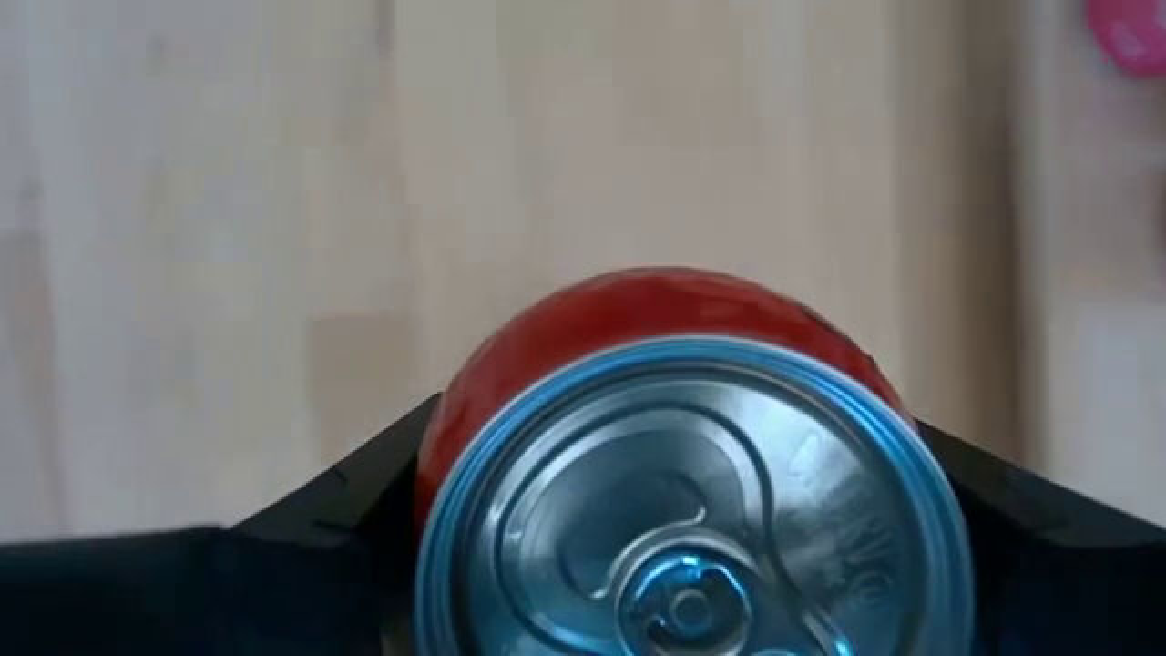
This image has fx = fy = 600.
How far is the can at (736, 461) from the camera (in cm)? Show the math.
Physical span ≈ 5.9 cm
Opposite edges: (419, 461), (935, 461)
Apparent span = 935 - 419 = 516 px
Distance = focal length × physical span / apparent span = 600 × 5.9 / 516 = 6.9 cm
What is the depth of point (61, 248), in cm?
23.2
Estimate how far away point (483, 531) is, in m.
0.07
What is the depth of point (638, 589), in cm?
6.7
